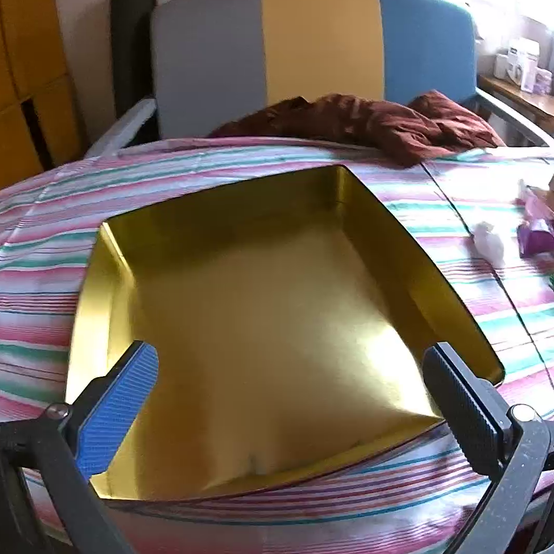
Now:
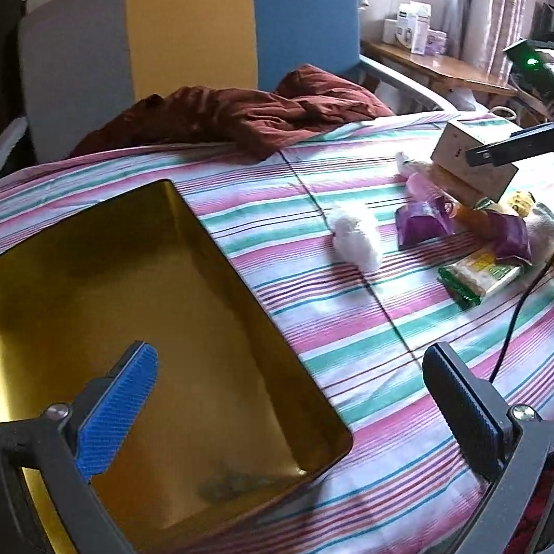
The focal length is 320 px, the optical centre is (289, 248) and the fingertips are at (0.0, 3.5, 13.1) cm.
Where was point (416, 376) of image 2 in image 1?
[533, 355]
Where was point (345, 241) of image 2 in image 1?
[484, 240]
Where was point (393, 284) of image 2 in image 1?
[517, 282]
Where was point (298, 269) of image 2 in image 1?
[445, 258]
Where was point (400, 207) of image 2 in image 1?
[521, 224]
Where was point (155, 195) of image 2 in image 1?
[325, 178]
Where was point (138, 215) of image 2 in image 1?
[301, 193]
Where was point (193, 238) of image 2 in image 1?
[364, 219]
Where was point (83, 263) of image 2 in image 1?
[229, 228]
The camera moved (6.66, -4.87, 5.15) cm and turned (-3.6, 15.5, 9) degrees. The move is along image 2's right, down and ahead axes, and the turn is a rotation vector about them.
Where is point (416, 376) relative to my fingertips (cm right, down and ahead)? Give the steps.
Match in image 1: (533, 355)
Lens distortion: noticeable, but triangulation still works here
Without the rotation = (533, 355) rotated by (3.6, -15.5, -9) degrees = (425, 292)
Disparity in y = 292 - 376 = -84 px
Pixels from centre = 292 - 248 = 44 px
Depth = (focal length * move down - pixels from centre * move ahead) / disparity = (320 * (-4.87) - 44 * 5.15) / (-84) = (-1558.4 - 226.6) / (-84) = -1785 / (-84) = 21.2 cm
Right of the camera ≈ 9.6 cm
Down from the camera ≈ 9.6 cm
Offset = (right, down, depth) - fingertips = (9.6, 9.6, 21.2) - (0.0, 3.5, 13.1) = (9.6, 6.1, 8.1) cm
Between the fingers? no
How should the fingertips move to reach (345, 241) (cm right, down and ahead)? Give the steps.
Match in image 1: (484, 240)
Lens distortion: too large to triangulate
Depth ≈ 28.7 cm
Right of the camera = (x - centre x) * depth / focal length = (345 - 289) * 28.7 / 320 = 5.0 cm
Down from the camera = (y - centre y) * depth / focal length = (241 - 248) * 28.7 / 320 = -0.6 cm
Offset = (right, down, depth) - fingertips = (5.0, -0.6, 28.7) - (0.0, 3.5, 13.1) = (5.0, -4.1, 15.6) cm
Between the fingers? no
